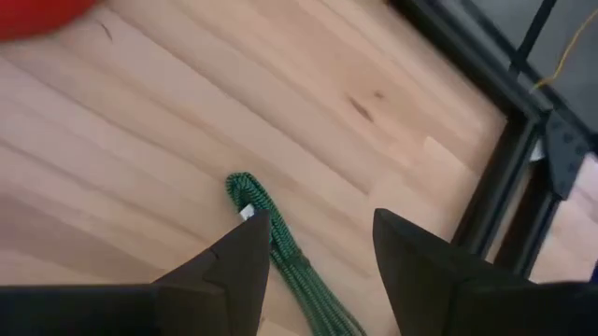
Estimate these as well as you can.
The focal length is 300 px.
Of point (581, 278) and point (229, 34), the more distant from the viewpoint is point (581, 278).
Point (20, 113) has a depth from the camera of 16.4 cm.
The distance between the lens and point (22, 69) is 16.4 cm.
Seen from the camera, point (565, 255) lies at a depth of 30.1 cm.
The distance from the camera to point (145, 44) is 18.3 cm.
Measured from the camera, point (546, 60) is 29.4 cm away.
